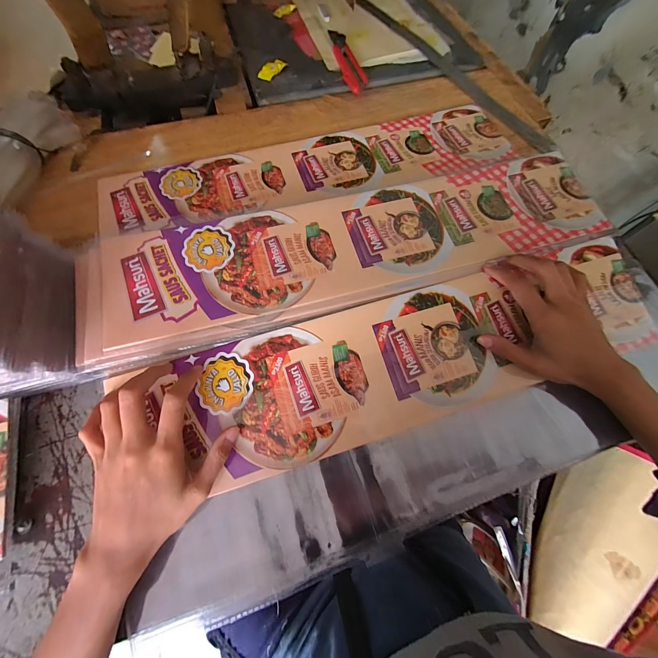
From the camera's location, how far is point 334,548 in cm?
23.5

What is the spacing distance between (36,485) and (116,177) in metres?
0.357

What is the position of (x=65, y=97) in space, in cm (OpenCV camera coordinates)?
(-39.5, -34.7, 42.4)

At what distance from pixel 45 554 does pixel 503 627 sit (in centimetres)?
40.5

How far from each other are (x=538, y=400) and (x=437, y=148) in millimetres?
356

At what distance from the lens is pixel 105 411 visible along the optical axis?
22.4 cm

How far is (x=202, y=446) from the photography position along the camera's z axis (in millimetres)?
253

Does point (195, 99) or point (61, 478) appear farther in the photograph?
point (195, 99)

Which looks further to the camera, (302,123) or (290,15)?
(290,15)

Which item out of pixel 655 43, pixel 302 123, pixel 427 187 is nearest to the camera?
pixel 427 187

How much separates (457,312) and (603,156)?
0.957 m

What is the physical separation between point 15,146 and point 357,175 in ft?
1.392

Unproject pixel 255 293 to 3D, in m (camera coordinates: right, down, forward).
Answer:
(-0.074, -0.036, 0.287)

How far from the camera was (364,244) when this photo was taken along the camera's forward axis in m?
0.314

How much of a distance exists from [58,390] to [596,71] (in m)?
1.385

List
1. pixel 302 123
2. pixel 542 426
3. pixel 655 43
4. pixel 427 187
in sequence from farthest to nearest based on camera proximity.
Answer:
pixel 655 43 → pixel 302 123 → pixel 427 187 → pixel 542 426

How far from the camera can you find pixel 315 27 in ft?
1.701

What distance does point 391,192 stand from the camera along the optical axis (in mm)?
340

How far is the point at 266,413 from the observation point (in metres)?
0.262

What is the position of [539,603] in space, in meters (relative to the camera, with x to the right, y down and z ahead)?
(0.408, 0.532, 0.550)

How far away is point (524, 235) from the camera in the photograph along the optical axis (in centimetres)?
32.5

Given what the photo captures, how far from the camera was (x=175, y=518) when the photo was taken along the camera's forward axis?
21.7 centimetres

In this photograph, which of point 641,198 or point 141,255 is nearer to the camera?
point 141,255
